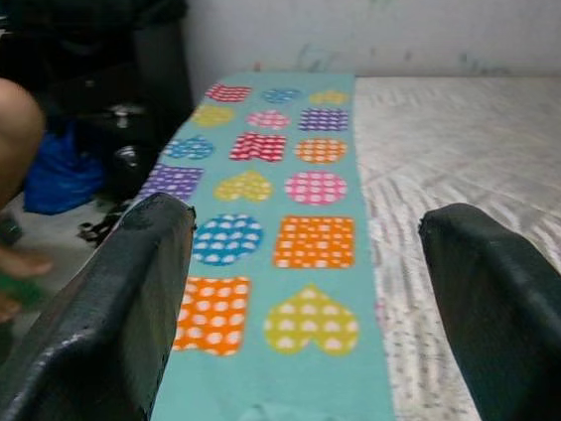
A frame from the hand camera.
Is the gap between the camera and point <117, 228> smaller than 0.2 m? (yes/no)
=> yes
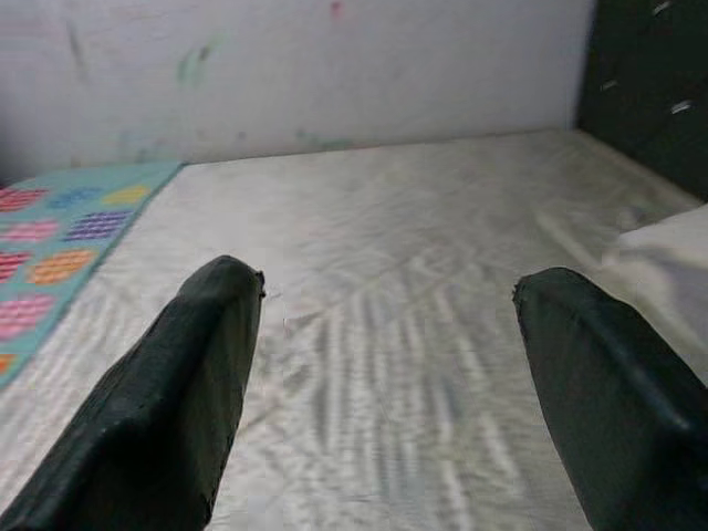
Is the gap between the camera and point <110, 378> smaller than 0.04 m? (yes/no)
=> no
